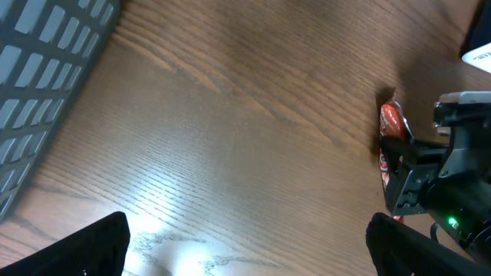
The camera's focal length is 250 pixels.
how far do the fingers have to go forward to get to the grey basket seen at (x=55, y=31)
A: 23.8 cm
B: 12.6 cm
B
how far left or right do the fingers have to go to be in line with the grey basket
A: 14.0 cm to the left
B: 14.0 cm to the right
A
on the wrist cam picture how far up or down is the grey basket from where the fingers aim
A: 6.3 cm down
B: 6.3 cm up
B
